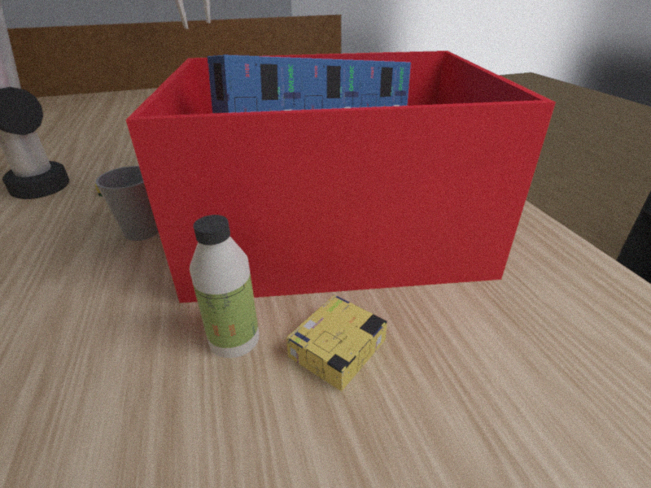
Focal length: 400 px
what depth is the bottle near x=223, y=289 at
Measure in mm.
361 mm
Please report the distance between the lens and the cup near x=128, y=202. Measure in mm.
549 mm
Which has the larger distance to the camera, pixel x=78, y=27 or pixel x=251, y=336?
Pixel x=78, y=27
Say whether the box near x=337, y=341 is located less than 700 mm from the camera that shot this.
Yes
i need the depth for pixel x=373, y=375
Measure in mm.
392 mm
Depth reading at pixel x=364, y=108, in mm?
375 mm
